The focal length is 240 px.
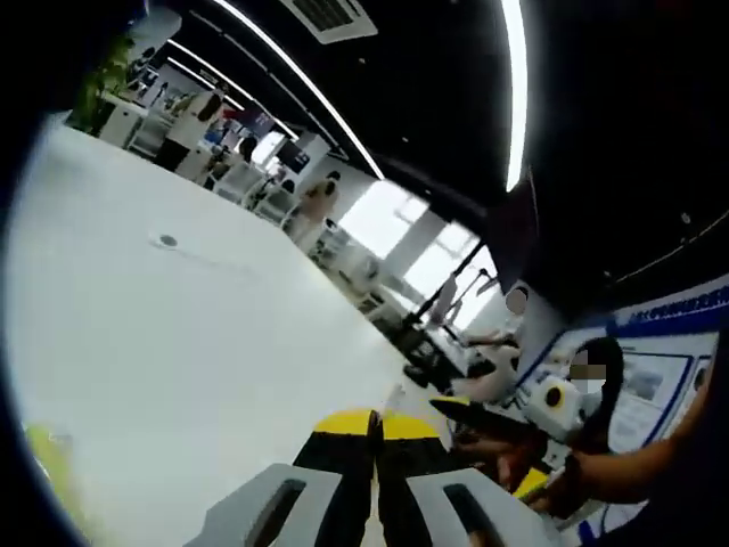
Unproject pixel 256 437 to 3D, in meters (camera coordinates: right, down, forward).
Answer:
(-0.120, 0.142, 0.191)

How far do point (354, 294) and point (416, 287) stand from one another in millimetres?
1193

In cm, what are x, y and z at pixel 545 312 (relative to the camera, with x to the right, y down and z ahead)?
(311.9, 30.6, 366.8)

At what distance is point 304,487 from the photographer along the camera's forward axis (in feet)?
0.16

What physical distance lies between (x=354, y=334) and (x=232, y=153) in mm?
2684

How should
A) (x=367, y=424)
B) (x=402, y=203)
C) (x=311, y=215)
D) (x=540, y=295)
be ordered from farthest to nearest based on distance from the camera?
(x=402, y=203)
(x=540, y=295)
(x=311, y=215)
(x=367, y=424)

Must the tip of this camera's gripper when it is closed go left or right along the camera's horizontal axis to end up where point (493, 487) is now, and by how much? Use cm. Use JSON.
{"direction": "right", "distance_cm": 3.5}

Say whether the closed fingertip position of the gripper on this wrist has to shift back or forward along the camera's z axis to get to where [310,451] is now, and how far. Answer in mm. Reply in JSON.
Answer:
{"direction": "back", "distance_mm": 56}

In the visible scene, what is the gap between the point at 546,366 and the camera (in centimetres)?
288.0

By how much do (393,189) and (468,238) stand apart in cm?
204.8

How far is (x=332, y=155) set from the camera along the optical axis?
5.72 meters

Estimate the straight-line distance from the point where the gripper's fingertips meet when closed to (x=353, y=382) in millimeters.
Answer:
333

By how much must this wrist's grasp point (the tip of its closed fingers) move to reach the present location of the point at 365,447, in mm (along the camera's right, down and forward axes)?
(-1, 2, -52)

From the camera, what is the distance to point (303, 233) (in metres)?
3.40

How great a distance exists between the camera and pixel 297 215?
3.27 meters

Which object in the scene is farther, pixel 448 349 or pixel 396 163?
pixel 396 163

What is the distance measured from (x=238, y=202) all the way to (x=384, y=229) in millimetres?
3325

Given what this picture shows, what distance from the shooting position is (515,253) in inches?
38.60

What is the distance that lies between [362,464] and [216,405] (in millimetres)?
206

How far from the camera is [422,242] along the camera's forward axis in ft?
15.66

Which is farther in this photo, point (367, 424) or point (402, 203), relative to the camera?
point (402, 203)

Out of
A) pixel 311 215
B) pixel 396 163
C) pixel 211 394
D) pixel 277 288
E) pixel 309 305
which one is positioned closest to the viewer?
pixel 211 394

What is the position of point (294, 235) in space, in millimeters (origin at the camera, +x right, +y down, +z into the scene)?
(-1216, -903, 3360)

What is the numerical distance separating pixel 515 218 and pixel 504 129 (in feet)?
6.71

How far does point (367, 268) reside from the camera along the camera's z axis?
483.2 centimetres

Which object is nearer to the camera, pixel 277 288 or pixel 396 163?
pixel 277 288

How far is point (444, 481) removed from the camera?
5.0 cm
